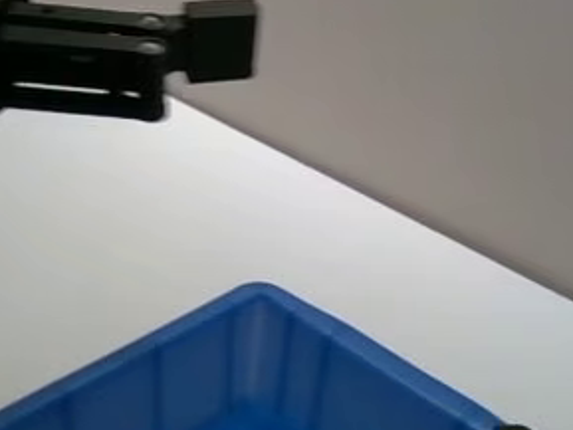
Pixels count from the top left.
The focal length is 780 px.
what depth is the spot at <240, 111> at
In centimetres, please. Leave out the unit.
71.4
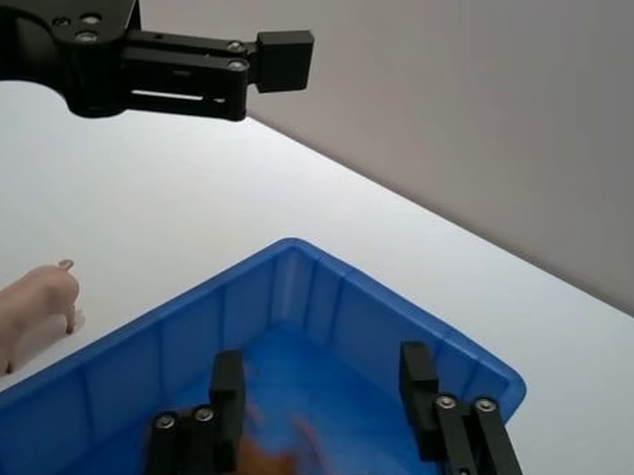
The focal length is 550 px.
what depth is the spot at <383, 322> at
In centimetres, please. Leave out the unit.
34.4
